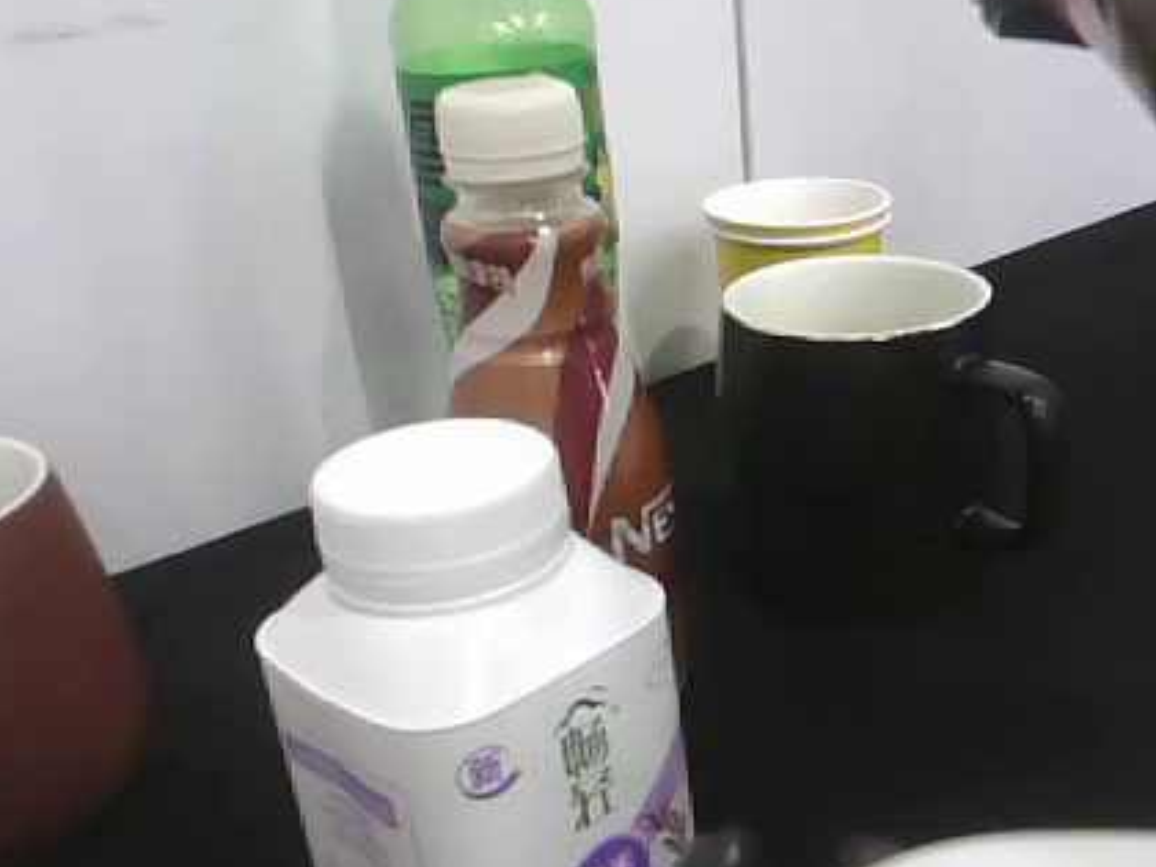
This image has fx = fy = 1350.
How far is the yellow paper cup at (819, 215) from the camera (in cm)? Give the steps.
True span ≈ 7.0 cm
Edges: (714, 239), (889, 200)
Span in the image = √((889 − 714)² + (239 − 200)²) = 179 px
Depth = focal length × true span ÷ span in the image = 1350 × 7.0 ÷ 179 = 52.8 cm
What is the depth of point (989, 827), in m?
0.31
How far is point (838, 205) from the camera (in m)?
0.53
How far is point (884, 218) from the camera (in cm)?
50.6
